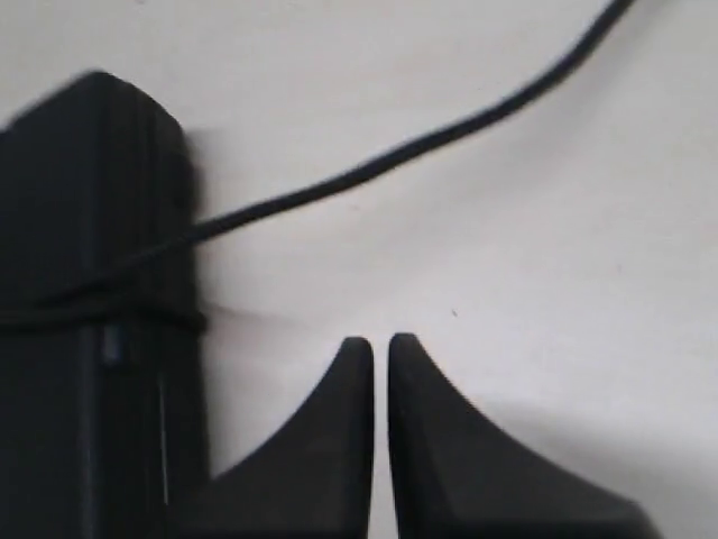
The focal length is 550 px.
**Between the surface at [634, 352] and the surface at [397, 82], what's the distance (centimeters)? Digits only.**
14.5

**Is the surface at [653, 375] nearer the camera than the surface at [397, 82] is?**
Yes

**How far away from the viewer does the surface at [347, 466] sit (centimeters)? Digits only.**
6.7

**The surface at [505, 438] and the surface at [634, 352]: which one is nearer to the camera?**
surface at [505, 438]

**Between the surface at [653, 375] and the surface at [67, 448], what's the distance (centimeters)? Digits only.**
18.7

